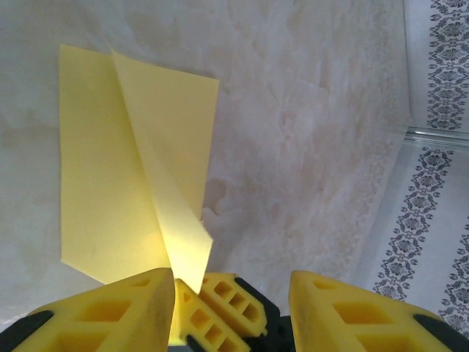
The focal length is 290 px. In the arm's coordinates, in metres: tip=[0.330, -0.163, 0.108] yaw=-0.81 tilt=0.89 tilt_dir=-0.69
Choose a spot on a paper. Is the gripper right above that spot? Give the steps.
Paper: at (135, 130)
Spot straight below the gripper: (90, 202)
Error right in the image ~ 0.031 m
Error up in the image ~ 0.034 m
Image right, in the arm's axes = (cos(yaw), sin(yaw)) = (cos(-0.81), sin(-0.81)) = (0.689, -0.724)
Image up, in the arm's axes = (-sin(yaw), cos(yaw)) = (0.724, 0.689)
Move = error right * image right + error up * image up = 0.031 * (0.689, -0.724) + 0.034 * (0.724, 0.689) = (0.046, 0.001) m
Goal = tip + move = (0.330, -0.163) + (0.046, 0.001) = (0.376, -0.162) m
Distance to move = sqrt(0.046**2 + 0.001**2) = 0.046 m
Lined up (within 0.02 m)? 0.046 >= 0.02, so no
